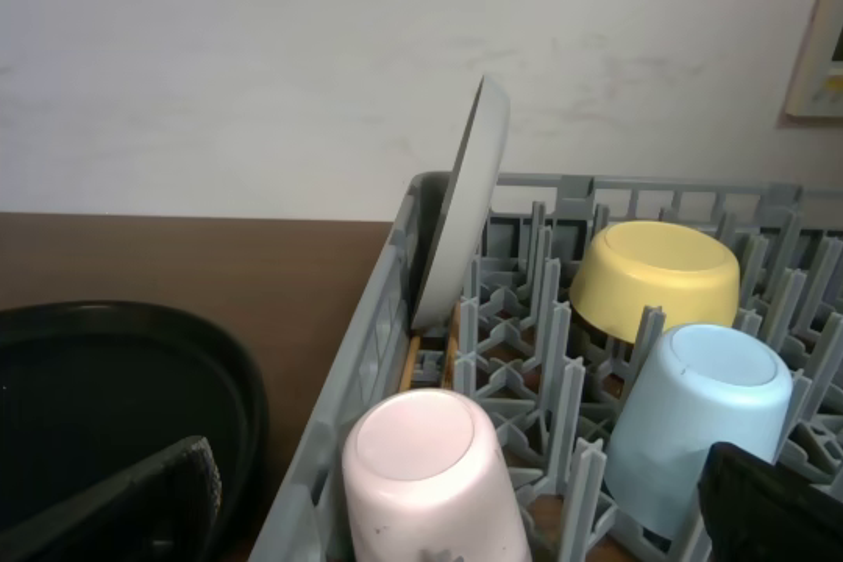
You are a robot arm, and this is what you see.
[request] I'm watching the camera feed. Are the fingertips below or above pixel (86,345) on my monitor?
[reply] below
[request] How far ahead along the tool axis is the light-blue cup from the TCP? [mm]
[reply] 97
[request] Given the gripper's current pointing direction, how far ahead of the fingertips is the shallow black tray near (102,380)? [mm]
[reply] 230
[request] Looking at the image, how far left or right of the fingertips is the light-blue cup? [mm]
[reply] right 103
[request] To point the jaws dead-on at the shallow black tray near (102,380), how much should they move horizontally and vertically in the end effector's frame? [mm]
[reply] left 260, down 148
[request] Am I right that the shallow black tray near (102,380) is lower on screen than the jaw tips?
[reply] no
